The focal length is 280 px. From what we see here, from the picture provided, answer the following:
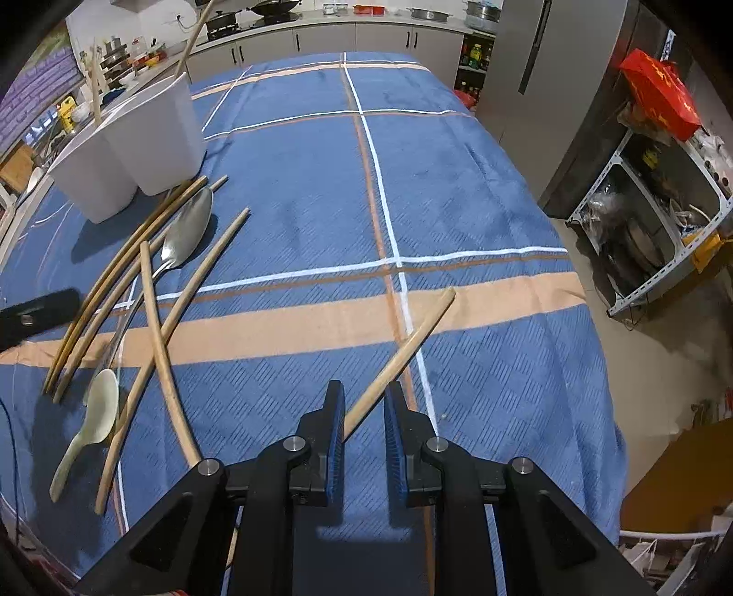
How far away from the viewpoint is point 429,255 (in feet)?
0.524

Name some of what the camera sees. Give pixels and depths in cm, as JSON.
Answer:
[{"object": "metal spoon", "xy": [188, 229], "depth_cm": 15.3}]

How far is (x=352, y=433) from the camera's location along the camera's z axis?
0.397 feet

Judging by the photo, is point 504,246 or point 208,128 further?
point 208,128

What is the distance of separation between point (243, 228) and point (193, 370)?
9.7 cm

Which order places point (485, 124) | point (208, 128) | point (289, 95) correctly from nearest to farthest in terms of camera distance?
point (208, 128) < point (289, 95) < point (485, 124)

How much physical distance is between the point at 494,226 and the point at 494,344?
0.086 metres

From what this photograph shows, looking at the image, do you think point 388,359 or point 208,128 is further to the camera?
point 208,128

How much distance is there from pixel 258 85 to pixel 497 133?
1623 mm

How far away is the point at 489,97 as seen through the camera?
122.8cm

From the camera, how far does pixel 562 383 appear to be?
12.6 cm

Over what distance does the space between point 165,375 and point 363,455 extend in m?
0.114

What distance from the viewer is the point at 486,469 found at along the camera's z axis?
0.221ft

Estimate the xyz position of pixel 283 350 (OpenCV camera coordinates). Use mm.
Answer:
(-39, 16, 137)

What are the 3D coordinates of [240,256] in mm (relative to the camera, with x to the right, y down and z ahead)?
(-75, -37, 160)

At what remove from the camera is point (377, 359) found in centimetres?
13.5

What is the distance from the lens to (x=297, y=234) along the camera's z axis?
166 mm

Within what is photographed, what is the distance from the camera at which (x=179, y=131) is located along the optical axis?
0.491 ft
